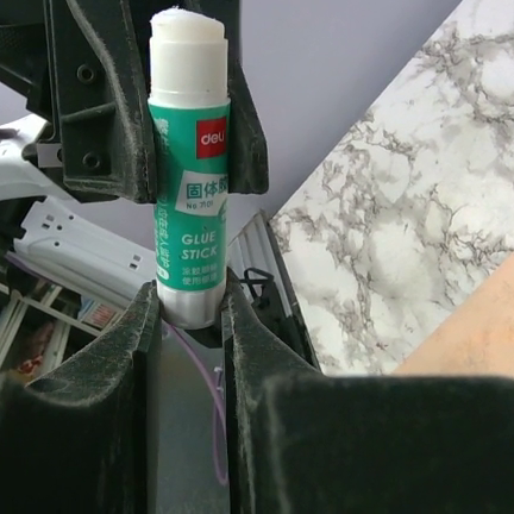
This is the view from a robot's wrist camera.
Camera-to-green glue stick range (m)? Roughly is fine.
=> Somewhere near 0.10 m.
Is the white glue cap small enough across to fit a 0.03 m opening? (Y/N)
=> Y.
What's the camera depth reading for the white glue cap (m)? Roughly is fine.
=> Roughly 0.10 m.
